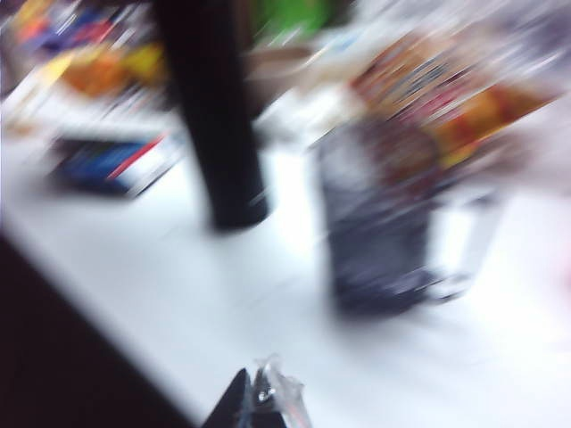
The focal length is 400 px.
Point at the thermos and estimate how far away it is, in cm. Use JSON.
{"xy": [214, 116], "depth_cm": 29.6}
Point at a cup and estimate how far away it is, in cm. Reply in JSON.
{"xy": [383, 214], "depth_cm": 21.1}
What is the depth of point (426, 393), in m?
0.21
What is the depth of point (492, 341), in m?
0.23
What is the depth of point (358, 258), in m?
0.23
